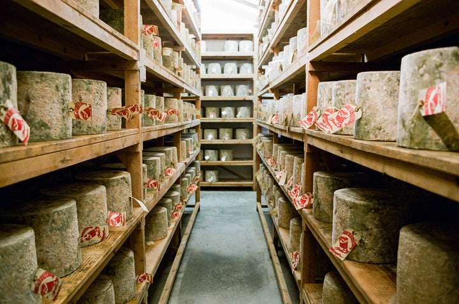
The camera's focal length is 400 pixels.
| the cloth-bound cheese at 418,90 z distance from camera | 1.20 m |
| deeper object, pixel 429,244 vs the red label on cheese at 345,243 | The red label on cheese at 345,243 |
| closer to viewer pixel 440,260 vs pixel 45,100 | Pixel 440,260 |
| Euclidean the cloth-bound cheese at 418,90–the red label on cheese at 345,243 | 0.68 m |
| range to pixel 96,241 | 1.74 m |
